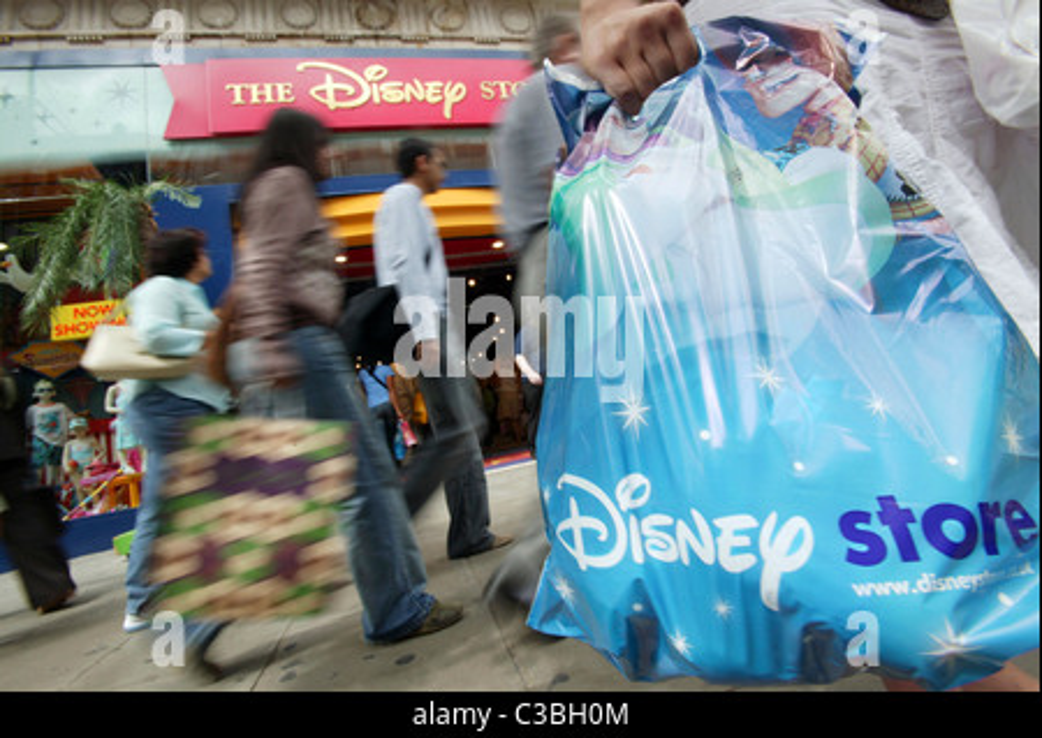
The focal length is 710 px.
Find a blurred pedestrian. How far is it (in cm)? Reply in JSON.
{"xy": [318, 369], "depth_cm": 225.6}
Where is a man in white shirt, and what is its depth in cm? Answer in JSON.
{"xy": [431, 329], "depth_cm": 271.3}
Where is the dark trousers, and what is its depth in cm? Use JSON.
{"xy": [452, 463], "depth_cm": 271.7}
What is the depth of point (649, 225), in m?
1.549
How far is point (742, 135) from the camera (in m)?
1.551
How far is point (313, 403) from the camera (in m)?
2.266
